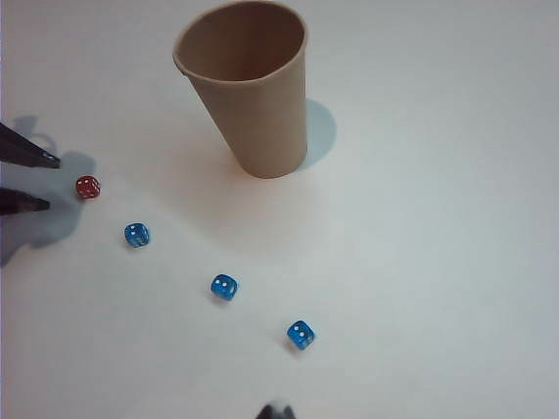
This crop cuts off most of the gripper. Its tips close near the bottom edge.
The left/right gap between the gripper fingers and the small translucent red dice at (88, 186) measures sixteen centimetres to the left.
The left/right gap between the gripper fingers and the cup at (240, 53) measures five centimetres to the left.
From the end effector fingertips to the blue die at (299, 332) it is fifteen centimetres.
In the gripper's camera frame, the direction toward the cup at (240, 53) is up.
